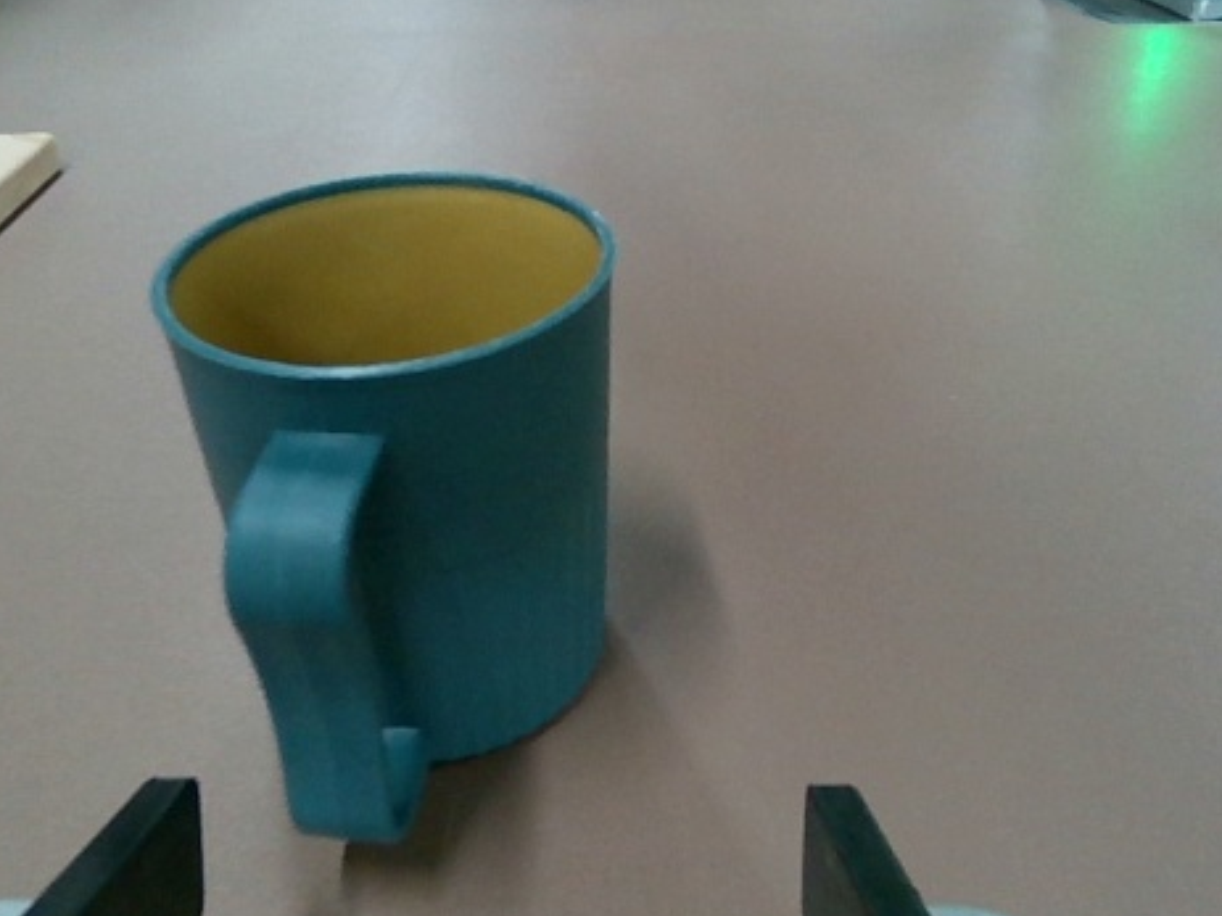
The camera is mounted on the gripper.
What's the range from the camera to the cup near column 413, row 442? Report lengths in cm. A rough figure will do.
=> 16 centimetres
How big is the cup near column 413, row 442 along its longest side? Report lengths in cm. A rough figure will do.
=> 12 centimetres
